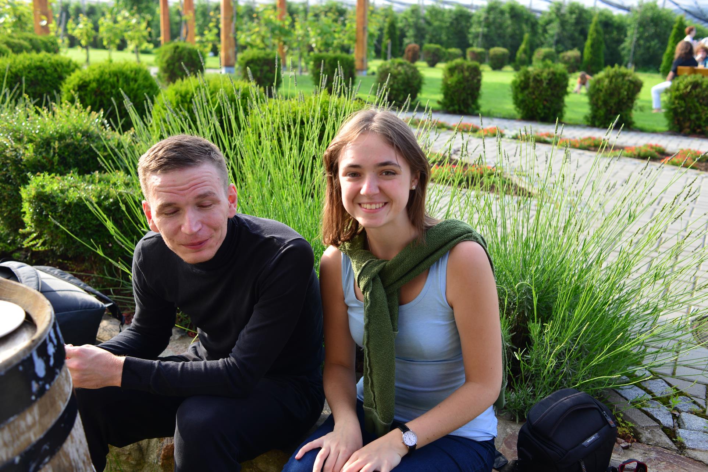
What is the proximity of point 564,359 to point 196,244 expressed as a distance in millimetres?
1399

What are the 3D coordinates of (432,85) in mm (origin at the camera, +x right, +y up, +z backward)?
(2322, 4459, -17141)

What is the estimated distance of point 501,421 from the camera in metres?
2.16

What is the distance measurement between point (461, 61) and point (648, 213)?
781cm

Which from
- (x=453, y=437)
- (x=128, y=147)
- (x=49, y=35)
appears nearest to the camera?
(x=453, y=437)

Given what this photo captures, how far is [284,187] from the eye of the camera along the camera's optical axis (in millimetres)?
2648

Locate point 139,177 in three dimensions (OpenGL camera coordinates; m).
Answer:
(-0.63, 0.17, -1.71)

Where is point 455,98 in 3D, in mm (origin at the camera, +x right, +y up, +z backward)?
(2162, 2919, -12328)

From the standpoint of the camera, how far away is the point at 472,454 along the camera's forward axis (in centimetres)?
158

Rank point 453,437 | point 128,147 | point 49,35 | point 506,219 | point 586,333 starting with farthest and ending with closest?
point 49,35 → point 128,147 → point 506,219 → point 586,333 → point 453,437

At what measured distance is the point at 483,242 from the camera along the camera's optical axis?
162 centimetres

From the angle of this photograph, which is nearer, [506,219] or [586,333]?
[586,333]

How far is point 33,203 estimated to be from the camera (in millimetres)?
3055

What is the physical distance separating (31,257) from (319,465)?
2.95m

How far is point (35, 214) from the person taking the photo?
121 inches

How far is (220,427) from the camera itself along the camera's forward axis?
1.55m

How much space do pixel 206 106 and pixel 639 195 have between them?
79.5 inches

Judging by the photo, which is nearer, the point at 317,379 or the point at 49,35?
the point at 317,379

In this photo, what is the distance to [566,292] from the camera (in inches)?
86.7

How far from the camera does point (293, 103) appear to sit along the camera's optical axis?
11.6 feet

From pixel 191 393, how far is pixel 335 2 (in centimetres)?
2139

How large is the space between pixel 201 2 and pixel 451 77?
81.6ft

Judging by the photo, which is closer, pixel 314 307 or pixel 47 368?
pixel 47 368
